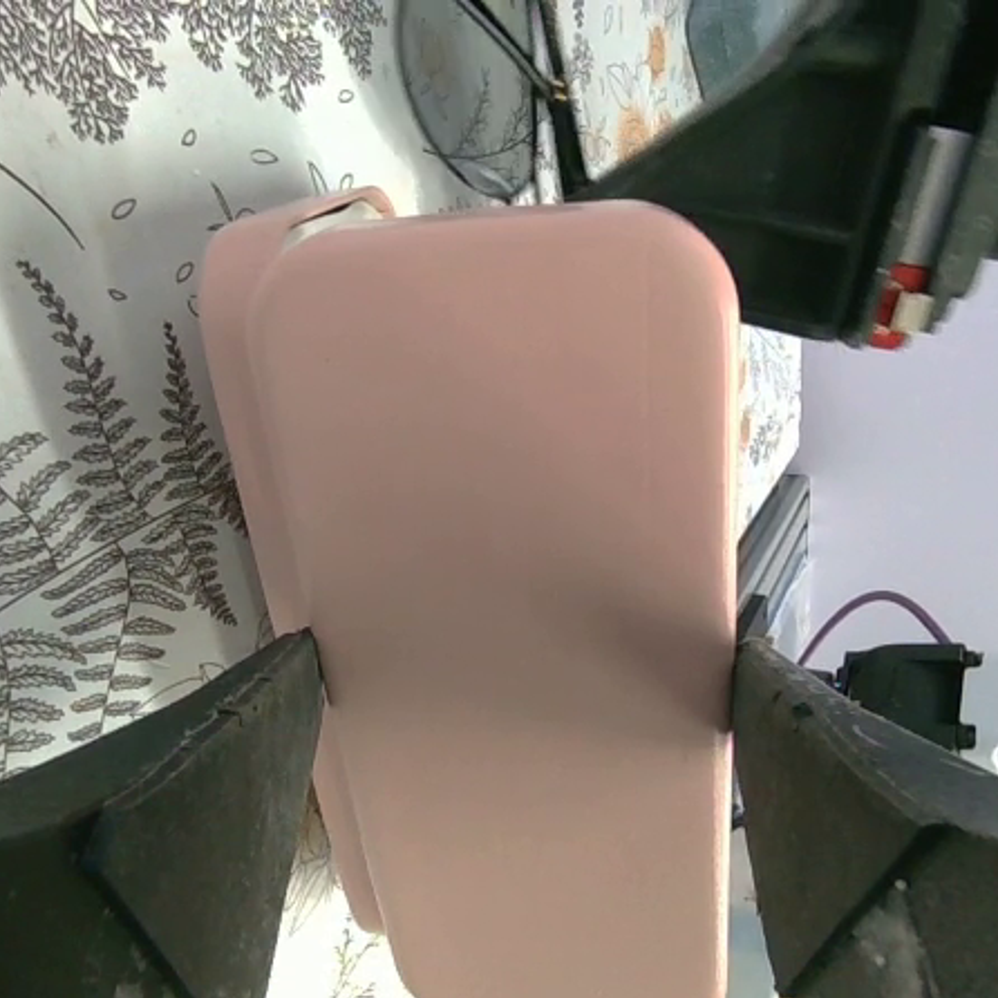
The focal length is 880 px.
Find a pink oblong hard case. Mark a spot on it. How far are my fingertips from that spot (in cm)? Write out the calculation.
Where the fingertips would meet: at (520, 658), depth ≈ 14.9 cm
Pink oblong hard case: at (500, 446), depth ≈ 12.5 cm
Ahead = object depth − fingertip depth = 12.5 − 14.9 = -2.4 cm
Right of the fingertips ≈ -0.3 cm
Down from the fingertips ≈ -3.3 cm
Total distance = √(ahead² + right² + down²) = √((-2.4)² + (-0.3)² + (-3.3)²) = 4.1 cm
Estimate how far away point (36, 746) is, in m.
0.144
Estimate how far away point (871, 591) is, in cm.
83.0
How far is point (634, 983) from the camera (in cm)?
16.7
